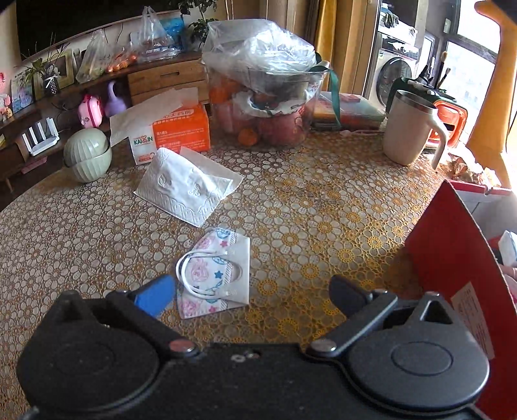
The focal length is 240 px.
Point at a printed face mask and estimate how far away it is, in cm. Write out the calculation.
Position in the image: (212, 273)
Edges: (176, 274), (249, 270)
Span in pixels = √((249 - 176)² + (274 - 270)²) = 73 px
True span ≈ 7.5 cm
Distance from the camera = focal length · true span / span in pixels = 240 · 7.5 / 73 = 24.7 cm
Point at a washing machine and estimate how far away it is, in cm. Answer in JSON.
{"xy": [397, 57], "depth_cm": 130.9}
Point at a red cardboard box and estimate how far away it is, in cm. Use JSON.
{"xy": [455, 263], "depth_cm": 16.8}
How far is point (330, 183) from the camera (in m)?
0.345
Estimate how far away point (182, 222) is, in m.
0.285
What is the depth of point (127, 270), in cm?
23.5
